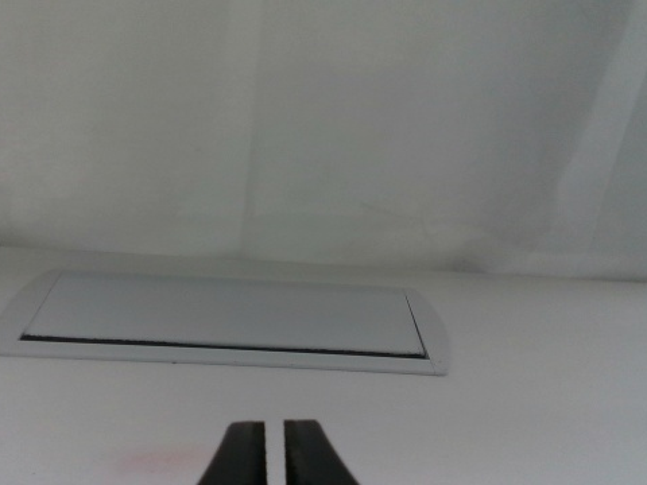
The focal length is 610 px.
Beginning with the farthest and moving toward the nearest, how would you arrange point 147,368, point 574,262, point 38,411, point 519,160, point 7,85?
1. point 574,262
2. point 519,160
3. point 7,85
4. point 147,368
5. point 38,411

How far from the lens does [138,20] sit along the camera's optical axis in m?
0.457

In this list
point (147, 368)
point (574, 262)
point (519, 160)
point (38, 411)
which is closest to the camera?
point (38, 411)

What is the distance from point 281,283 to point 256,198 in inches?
3.12

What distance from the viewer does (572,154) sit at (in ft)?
1.786

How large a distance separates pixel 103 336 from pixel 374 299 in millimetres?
219

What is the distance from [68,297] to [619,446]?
0.403 meters

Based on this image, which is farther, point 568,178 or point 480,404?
point 568,178

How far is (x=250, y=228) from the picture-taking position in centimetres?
55.4

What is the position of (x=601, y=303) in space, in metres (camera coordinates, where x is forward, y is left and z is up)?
(0.552, -0.244, -0.054)

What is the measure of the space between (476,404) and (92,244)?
361 mm

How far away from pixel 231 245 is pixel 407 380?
219 mm

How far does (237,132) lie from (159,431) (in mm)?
254

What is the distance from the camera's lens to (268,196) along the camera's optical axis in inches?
21.22

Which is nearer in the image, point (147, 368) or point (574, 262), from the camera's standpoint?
point (147, 368)

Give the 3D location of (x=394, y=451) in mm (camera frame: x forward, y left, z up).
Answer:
(364, -42, -124)

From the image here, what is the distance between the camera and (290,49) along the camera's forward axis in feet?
1.555

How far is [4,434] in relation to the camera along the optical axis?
13.47 inches

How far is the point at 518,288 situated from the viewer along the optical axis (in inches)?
22.15

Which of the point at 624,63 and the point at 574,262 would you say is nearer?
the point at 624,63

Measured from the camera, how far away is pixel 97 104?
49.0cm

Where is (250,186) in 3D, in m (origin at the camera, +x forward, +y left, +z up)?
(0.533, 0.065, 0.049)

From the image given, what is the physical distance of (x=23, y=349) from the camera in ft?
1.340
